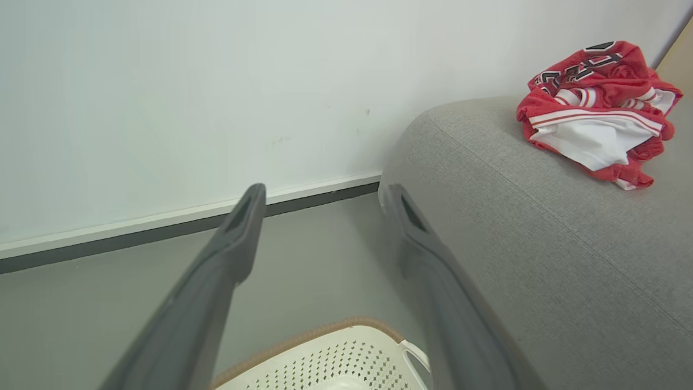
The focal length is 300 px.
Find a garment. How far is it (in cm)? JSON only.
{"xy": [598, 103], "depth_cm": 37.3}
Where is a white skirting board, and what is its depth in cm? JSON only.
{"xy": [11, 247], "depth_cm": 46.4}
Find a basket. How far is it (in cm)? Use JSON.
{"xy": [348, 355], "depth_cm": 43.0}
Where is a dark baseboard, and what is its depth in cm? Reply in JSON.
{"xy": [288, 205], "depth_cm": 69.8}
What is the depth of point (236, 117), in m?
0.52
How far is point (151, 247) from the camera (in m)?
0.58
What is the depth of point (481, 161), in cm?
42.6
